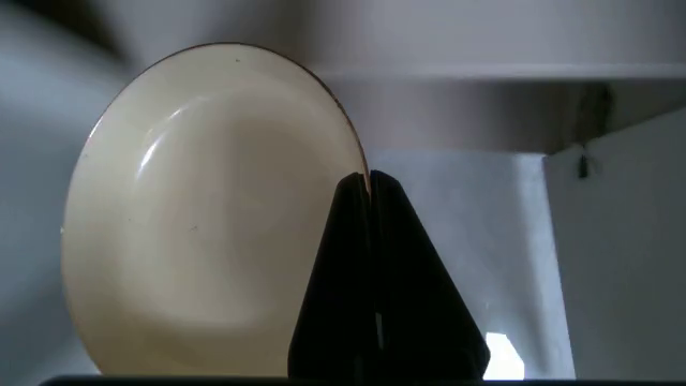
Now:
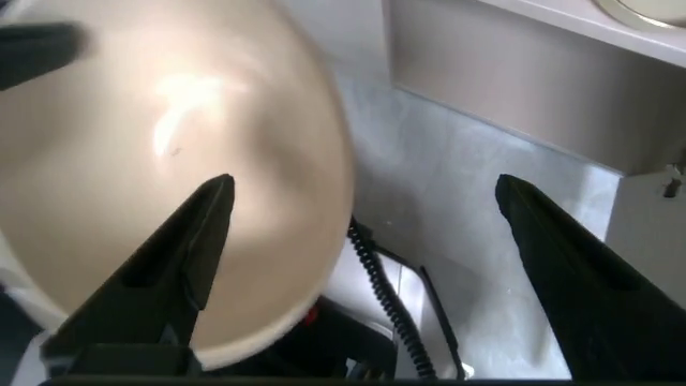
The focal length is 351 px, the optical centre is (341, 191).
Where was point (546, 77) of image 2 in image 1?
[427, 96]
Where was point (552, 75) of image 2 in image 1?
[432, 92]
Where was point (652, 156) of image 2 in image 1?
[559, 144]
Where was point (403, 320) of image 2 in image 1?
out of view
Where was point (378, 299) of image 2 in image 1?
out of view
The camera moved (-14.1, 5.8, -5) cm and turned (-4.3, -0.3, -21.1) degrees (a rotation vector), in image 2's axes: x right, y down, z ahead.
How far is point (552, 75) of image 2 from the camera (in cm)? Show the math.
Same point in image 1: (432, 92)
Lens distortion: small
Without the rotation = (432, 92) rotated by (4.3, 0.3, 21.1) degrees = (471, 104)
Shift in x = 471 − 552 = -81 px
Pixels from centre = 471 − 341 = 130 px
Depth = (focal length × move right − pixels from centre × move ahead) ÷ shift = (351 × (-14.1) − 130 × (-5)) ÷ (-81) = (-4949.1 − (-650)) ÷ (-81) = -4299.1 ÷ (-81) = 53.1 cm
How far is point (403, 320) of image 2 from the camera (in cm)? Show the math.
Same point in image 1: out of view, so can't triangulate
Estimated depth ≈ 45.1 cm
